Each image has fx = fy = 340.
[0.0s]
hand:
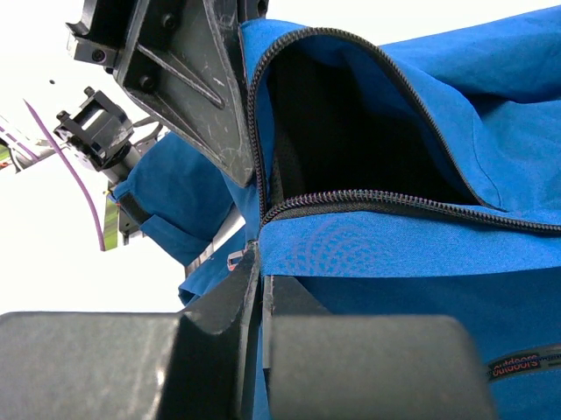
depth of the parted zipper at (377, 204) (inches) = 4.9
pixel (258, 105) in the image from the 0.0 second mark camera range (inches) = 5.4
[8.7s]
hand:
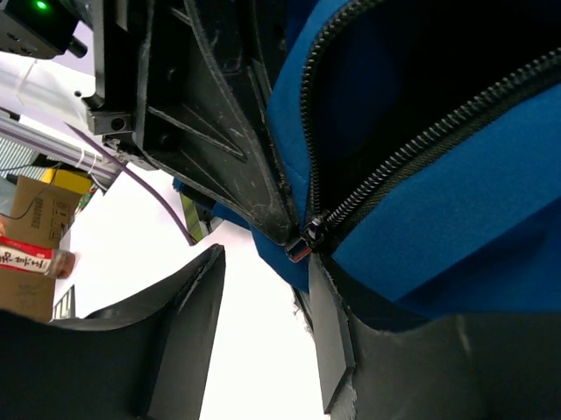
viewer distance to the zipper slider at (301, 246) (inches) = 5.2
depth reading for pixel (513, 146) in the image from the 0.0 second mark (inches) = 13.0
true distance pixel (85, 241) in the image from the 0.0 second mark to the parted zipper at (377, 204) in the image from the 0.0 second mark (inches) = 19.9
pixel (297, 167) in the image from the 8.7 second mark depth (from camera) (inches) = 4.9
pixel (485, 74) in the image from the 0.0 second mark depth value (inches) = 13.5
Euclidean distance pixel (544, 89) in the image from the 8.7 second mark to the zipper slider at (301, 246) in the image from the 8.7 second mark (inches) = 3.4
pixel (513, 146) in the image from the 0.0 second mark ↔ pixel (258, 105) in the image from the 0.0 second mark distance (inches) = 12.0
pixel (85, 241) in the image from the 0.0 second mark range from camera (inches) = 20.0
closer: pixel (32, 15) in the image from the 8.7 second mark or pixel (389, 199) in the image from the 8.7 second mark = pixel (389, 199) in the image from the 8.7 second mark
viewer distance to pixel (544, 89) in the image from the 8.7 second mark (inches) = 2.9
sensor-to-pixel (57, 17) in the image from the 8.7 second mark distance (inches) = 8.1
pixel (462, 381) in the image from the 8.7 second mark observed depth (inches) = 1.2
